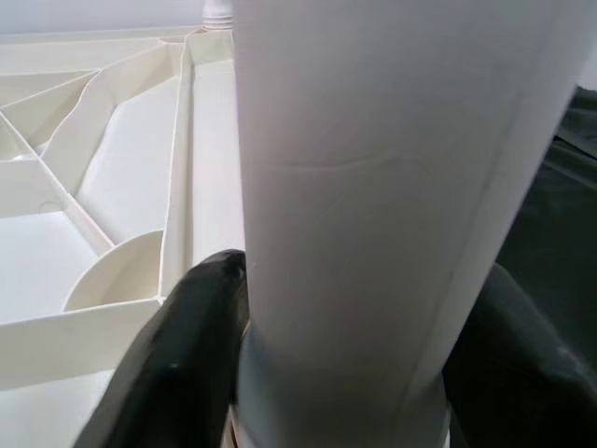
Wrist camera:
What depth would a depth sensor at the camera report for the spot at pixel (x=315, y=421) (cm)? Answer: The camera sees the spot at pixel (x=315, y=421) at a depth of 6.3cm.
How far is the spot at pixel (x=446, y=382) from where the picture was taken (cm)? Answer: Looking through the camera, the spot at pixel (x=446, y=382) is about 6.6cm away.
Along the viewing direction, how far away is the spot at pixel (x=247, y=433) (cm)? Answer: The camera is separated from the spot at pixel (x=247, y=433) by 6.8cm.
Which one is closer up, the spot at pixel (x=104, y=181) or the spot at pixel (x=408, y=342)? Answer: Of the spot at pixel (x=104, y=181) and the spot at pixel (x=408, y=342), the shallower in depth is the spot at pixel (x=408, y=342).
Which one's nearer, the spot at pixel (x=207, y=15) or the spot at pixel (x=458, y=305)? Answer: Between the spot at pixel (x=207, y=15) and the spot at pixel (x=458, y=305), the one closer to the camera is the spot at pixel (x=458, y=305).
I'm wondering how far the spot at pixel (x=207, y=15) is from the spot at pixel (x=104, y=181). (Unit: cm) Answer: From the spot at pixel (x=104, y=181) to the spot at pixel (x=207, y=15) it is 28.6cm.
